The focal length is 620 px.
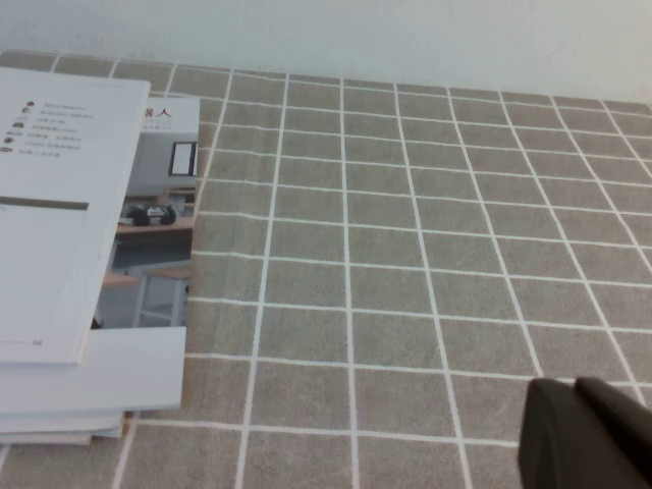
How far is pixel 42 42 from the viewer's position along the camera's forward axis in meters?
0.53

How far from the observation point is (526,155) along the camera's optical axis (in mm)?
495

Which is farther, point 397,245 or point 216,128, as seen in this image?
point 216,128

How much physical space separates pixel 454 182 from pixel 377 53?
0.545ft

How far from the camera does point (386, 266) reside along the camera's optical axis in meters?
0.37

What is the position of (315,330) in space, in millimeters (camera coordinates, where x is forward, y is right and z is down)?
(328, -5, 39)

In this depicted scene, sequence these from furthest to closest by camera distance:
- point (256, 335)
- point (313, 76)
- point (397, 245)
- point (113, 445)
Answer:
1. point (313, 76)
2. point (397, 245)
3. point (256, 335)
4. point (113, 445)

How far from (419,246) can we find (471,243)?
0.04m

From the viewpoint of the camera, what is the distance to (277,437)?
0.907ft

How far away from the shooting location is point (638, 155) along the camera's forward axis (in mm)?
512

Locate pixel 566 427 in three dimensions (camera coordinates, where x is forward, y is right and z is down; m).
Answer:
(0.095, 0.037, 0.026)

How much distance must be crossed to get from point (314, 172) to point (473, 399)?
207 mm

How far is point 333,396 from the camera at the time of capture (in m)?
0.30

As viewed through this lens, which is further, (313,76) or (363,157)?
(313,76)

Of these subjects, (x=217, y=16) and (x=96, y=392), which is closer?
(x=96, y=392)

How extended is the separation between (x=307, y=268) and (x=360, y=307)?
0.04 m

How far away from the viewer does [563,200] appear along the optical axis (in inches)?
17.74

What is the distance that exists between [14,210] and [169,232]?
0.279 feet

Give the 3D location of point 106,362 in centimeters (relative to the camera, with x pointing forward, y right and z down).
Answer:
(28.4, -9.9, 4.8)

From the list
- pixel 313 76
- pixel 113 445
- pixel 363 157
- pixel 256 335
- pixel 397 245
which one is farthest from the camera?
pixel 313 76

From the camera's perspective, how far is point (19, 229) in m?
0.34

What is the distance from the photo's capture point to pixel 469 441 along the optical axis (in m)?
0.29

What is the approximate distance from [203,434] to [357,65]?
0.39 metres
